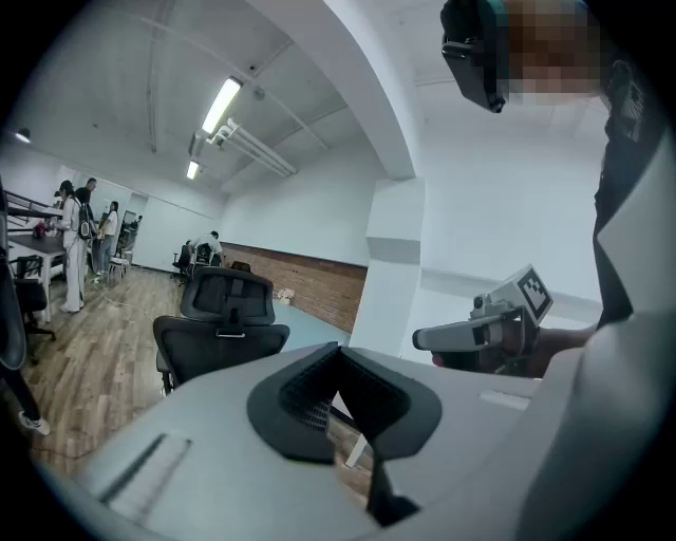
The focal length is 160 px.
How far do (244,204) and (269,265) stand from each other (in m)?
2.12

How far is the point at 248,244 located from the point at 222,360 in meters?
2.78

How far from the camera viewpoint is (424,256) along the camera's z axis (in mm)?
1148

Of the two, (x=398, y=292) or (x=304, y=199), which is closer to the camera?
(x=398, y=292)

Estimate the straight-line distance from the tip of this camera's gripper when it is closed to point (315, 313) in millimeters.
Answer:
1787

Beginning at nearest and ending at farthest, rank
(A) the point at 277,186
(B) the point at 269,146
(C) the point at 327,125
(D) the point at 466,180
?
(D) the point at 466,180, (C) the point at 327,125, (B) the point at 269,146, (A) the point at 277,186

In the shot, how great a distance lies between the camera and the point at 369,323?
1254 mm

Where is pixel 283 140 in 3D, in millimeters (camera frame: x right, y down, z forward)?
(-863, -2028, 2020)

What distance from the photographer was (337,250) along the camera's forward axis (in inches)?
64.72

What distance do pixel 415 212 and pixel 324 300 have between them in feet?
4.16

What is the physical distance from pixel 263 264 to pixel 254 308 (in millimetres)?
2336

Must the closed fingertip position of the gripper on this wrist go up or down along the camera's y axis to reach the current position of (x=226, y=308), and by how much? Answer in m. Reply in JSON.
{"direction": "down", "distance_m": 0.066}

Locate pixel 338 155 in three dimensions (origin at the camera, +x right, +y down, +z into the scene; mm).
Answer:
(-8, -1560, 1918)

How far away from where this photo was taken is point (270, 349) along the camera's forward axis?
0.61 m

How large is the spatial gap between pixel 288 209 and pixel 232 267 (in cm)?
143.1

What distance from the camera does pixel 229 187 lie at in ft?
13.01

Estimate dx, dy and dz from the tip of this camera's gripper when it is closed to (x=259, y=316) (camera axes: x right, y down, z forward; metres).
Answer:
(-0.306, 0.121, 0.440)

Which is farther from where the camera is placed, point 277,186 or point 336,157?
point 277,186

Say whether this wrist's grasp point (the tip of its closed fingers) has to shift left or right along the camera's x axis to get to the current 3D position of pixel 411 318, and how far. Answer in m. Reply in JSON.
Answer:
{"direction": "right", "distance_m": 0.530}

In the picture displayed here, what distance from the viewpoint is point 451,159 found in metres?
1.10

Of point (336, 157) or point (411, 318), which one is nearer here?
point (411, 318)

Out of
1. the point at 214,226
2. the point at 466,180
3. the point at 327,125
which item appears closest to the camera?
the point at 466,180

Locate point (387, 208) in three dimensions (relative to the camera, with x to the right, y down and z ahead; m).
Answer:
(0.374, -0.479, 1.177)

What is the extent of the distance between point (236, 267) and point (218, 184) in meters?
3.47

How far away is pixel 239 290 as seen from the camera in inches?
19.16

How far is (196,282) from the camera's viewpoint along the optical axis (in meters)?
0.43

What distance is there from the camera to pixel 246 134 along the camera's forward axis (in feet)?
5.20
